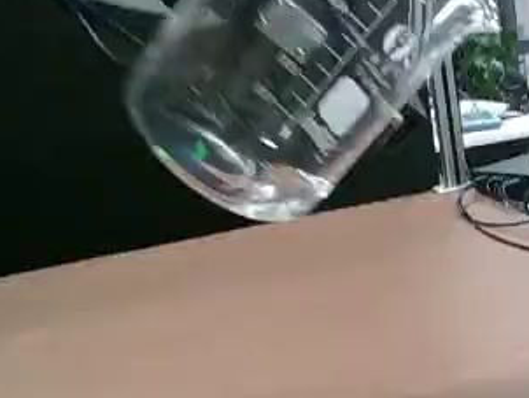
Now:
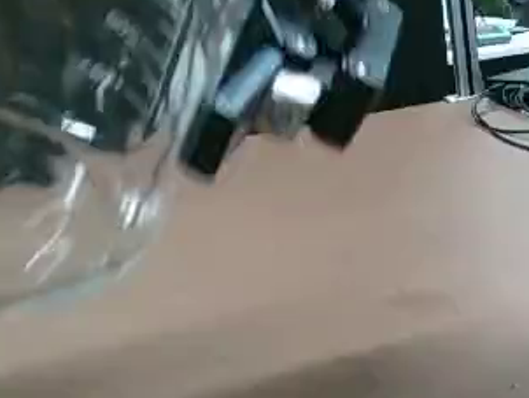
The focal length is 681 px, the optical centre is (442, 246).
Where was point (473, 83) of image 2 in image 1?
[460, 173]
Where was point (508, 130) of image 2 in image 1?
[490, 223]
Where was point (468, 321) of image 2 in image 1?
out of view
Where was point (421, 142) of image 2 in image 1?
[407, 235]
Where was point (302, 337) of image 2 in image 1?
out of view
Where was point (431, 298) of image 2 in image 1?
out of view
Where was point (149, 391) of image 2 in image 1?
out of view
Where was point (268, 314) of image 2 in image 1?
out of view
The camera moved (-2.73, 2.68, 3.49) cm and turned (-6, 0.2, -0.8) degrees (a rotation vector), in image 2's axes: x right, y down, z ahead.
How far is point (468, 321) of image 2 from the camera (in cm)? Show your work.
In image 1: out of view, so can't triangulate
Depth by eye ≈ 50.8 cm
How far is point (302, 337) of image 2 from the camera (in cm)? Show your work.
In image 1: out of view, so can't triangulate
Depth by eye ≈ 51.7 cm
